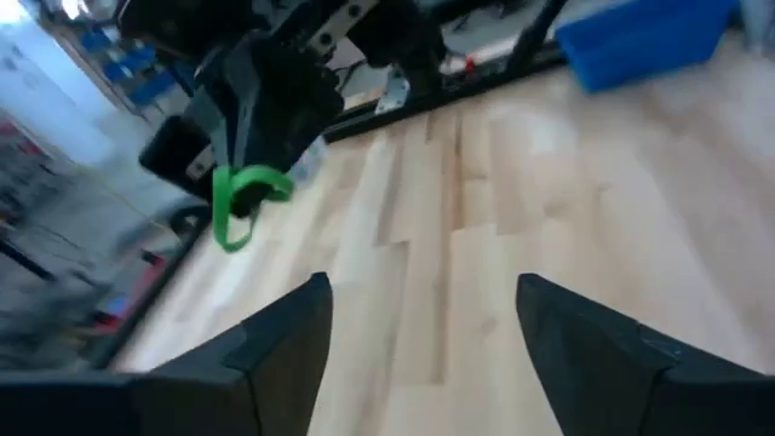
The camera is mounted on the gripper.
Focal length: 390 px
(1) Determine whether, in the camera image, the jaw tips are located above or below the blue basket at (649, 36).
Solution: Below
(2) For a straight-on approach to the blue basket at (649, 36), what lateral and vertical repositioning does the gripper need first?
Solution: Right: 257 mm, up: 98 mm
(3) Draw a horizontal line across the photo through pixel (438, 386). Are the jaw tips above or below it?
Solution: Above
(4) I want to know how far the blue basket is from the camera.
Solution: 403 mm
